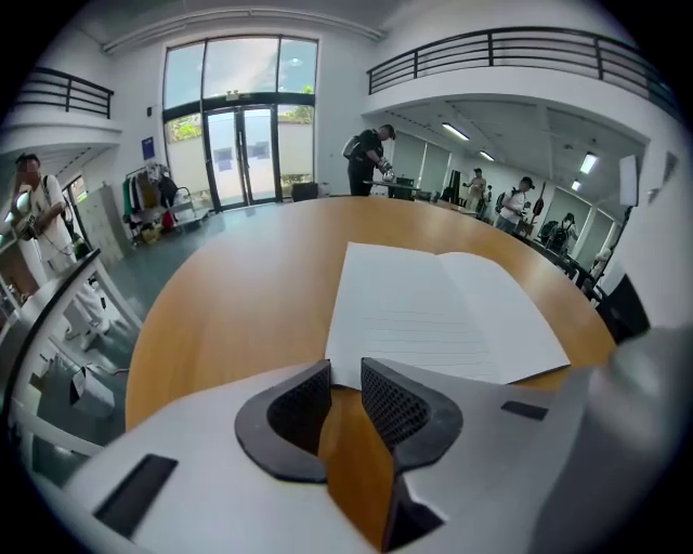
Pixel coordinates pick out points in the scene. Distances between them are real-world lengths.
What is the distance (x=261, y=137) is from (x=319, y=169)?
151.0 centimetres

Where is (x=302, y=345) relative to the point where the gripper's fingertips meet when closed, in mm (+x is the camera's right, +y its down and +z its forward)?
(-43, 2, 19)

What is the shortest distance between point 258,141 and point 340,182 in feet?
7.063

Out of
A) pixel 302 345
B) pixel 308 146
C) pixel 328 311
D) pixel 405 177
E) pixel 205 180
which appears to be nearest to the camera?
pixel 302 345

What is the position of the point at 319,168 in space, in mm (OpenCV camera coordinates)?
(-579, -2649, 3407)

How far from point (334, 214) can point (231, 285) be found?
0.298m

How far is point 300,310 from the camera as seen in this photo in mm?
159

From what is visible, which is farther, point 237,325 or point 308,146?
point 308,146

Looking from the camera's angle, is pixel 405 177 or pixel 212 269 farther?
pixel 405 177

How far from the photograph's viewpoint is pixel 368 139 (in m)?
1.736

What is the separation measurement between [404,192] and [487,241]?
15.589 feet

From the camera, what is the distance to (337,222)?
1.157 feet

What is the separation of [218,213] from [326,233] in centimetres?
420.2

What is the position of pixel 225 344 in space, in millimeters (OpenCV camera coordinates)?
(-105, 57, 120)

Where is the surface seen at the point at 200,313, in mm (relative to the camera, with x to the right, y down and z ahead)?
(-156, 36, 142)

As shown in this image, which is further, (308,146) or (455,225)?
(308,146)

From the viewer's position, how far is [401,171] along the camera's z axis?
428.8 cm

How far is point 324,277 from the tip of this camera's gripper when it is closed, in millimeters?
112

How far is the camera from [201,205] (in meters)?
2.791

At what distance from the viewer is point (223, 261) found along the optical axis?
0.218m

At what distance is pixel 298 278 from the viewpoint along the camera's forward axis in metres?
0.196

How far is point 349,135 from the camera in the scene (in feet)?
10.348

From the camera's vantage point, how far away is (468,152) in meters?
4.304

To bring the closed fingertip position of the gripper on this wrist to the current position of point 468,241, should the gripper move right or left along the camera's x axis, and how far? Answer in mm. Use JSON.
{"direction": "right", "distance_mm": 288}

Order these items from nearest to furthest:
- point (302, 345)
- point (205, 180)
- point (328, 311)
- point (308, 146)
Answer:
point (302, 345)
point (328, 311)
point (205, 180)
point (308, 146)

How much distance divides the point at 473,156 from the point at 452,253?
24.941 ft
